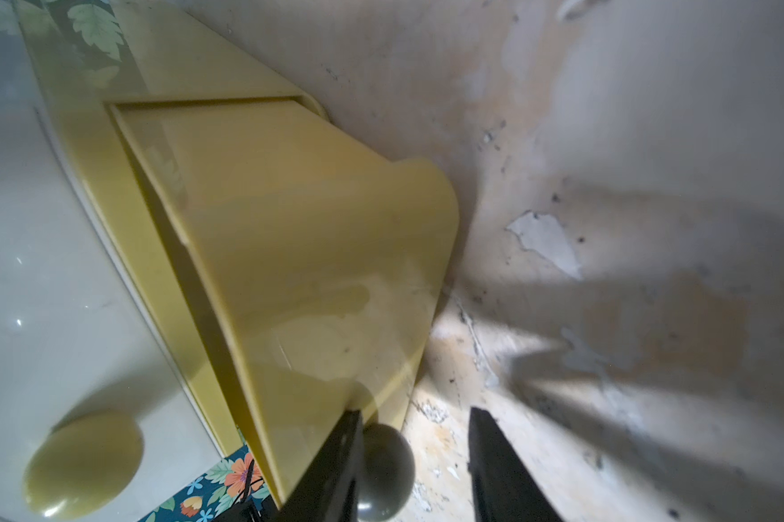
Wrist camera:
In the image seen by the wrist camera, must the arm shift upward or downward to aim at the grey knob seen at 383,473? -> down
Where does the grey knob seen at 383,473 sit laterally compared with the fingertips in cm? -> 0.8 cm to the left
